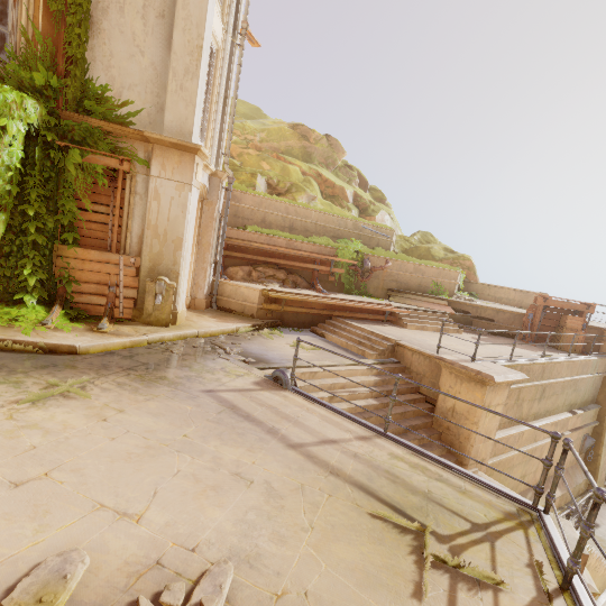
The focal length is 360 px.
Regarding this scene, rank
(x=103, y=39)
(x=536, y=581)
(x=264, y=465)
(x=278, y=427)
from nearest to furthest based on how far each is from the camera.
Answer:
(x=536, y=581) < (x=264, y=465) < (x=278, y=427) < (x=103, y=39)

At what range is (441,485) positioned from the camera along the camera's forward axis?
453 centimetres

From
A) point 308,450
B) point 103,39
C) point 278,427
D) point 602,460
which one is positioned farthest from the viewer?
point 602,460

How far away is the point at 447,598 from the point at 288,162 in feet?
81.5

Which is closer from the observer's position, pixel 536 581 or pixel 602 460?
pixel 536 581

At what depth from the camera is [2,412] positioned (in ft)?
14.4

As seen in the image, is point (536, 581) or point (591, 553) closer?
point (536, 581)

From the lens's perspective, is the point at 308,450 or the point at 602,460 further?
the point at 602,460

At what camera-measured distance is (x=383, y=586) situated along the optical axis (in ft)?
9.52

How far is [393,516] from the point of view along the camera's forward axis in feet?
12.1

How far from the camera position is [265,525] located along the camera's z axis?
10.9 ft

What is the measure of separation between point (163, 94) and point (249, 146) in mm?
17225

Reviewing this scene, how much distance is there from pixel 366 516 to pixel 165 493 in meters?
2.07

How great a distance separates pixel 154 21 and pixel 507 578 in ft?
38.0

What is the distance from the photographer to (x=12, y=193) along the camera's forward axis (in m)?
7.46

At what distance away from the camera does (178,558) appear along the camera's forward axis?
111 inches

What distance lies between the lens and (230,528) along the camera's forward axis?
3221mm

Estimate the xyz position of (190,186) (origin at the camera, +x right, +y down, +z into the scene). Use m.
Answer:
(-2.80, -2.88, 8.97)

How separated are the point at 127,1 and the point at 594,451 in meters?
22.1

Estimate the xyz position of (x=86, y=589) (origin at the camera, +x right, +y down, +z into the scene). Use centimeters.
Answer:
(-151, 201, 244)

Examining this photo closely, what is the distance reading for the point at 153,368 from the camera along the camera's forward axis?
667cm

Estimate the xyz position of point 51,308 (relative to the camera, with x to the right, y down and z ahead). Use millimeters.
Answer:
(-5727, 121, 8093)

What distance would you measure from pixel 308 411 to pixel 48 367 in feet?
14.4
